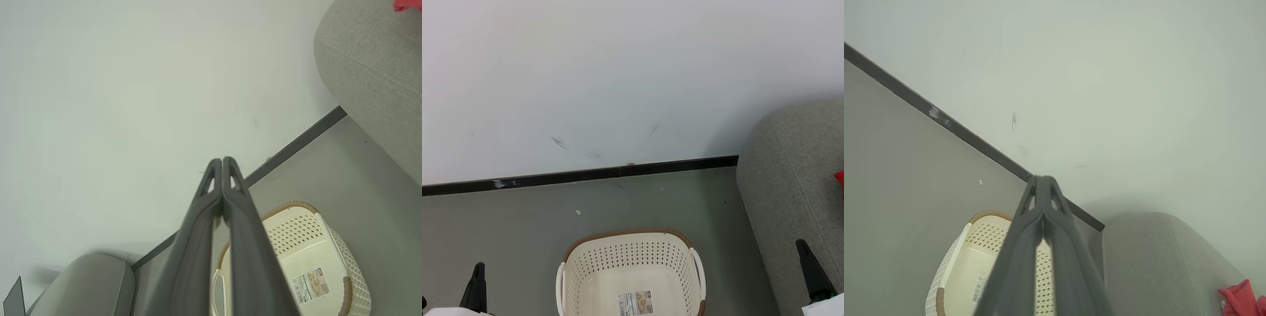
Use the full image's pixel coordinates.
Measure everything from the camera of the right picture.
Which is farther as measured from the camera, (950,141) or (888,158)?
(950,141)

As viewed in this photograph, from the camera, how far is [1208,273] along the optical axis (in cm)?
52.3

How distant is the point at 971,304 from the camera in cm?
44.6

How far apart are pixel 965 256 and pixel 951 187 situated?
0.181 meters

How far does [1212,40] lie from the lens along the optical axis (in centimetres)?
43.5

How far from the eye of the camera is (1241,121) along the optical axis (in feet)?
1.779

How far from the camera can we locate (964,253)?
1.625 feet

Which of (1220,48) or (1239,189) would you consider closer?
(1220,48)

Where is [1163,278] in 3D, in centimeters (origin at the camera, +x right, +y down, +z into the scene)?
(25.8, 28.6, 51.8)

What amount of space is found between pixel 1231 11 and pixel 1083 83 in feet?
1.045

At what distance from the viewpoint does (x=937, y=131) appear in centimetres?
62.6

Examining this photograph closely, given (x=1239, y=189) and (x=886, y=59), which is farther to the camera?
(x=1239, y=189)

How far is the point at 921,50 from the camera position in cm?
51.3

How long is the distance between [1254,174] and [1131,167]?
0.361 metres

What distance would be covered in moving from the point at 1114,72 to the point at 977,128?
423mm

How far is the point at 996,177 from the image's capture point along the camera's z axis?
69.0cm

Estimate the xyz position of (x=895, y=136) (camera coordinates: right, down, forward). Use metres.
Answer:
(-0.411, -0.055, 0.527)

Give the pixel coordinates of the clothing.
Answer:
(1252, 303)
